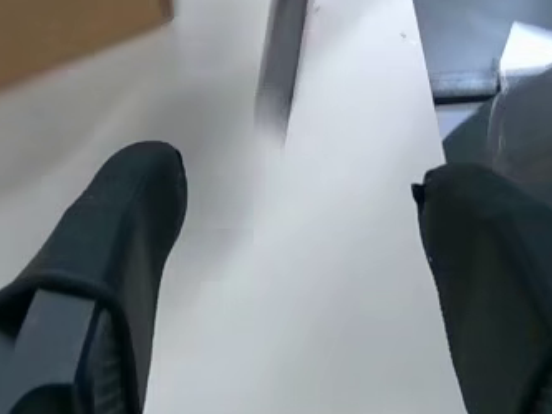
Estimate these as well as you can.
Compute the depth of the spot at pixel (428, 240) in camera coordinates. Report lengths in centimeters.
10.3
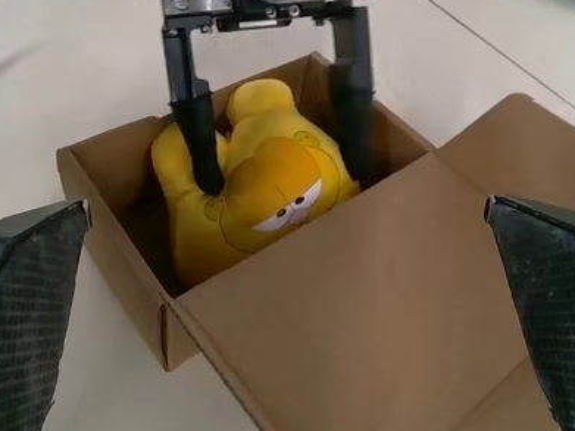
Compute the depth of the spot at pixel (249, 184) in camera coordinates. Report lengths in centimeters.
24.5
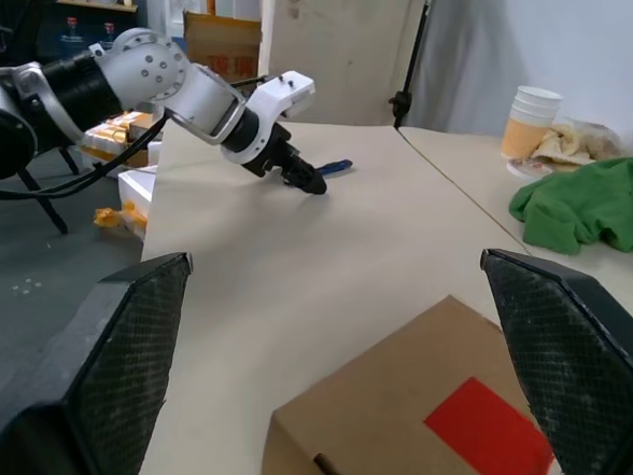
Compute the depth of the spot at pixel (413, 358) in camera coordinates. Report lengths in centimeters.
23.6
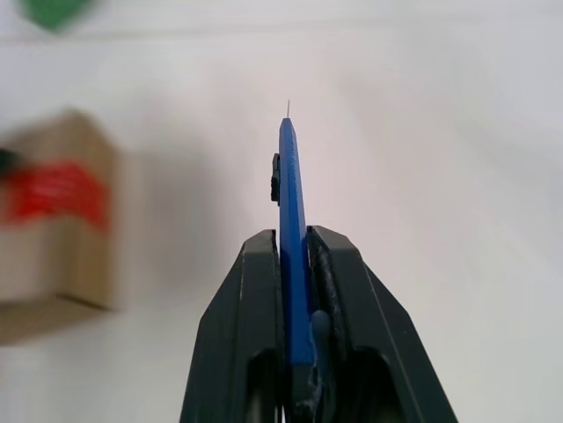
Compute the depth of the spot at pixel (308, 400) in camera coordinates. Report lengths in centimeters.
5.7
